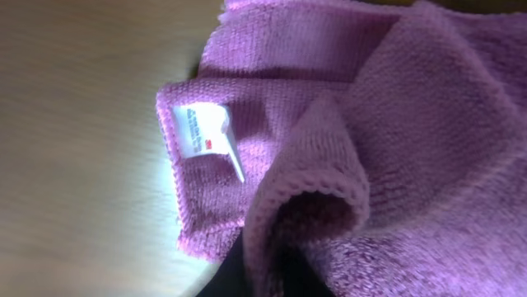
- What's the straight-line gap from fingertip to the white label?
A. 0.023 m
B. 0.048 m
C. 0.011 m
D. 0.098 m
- B. 0.048 m
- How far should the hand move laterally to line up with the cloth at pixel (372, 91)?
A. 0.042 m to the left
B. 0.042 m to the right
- B. 0.042 m to the right
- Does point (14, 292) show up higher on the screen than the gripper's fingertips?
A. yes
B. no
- B. no
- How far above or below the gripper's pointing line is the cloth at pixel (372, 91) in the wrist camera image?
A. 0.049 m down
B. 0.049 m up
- B. 0.049 m up
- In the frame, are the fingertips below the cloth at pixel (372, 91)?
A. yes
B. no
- A. yes
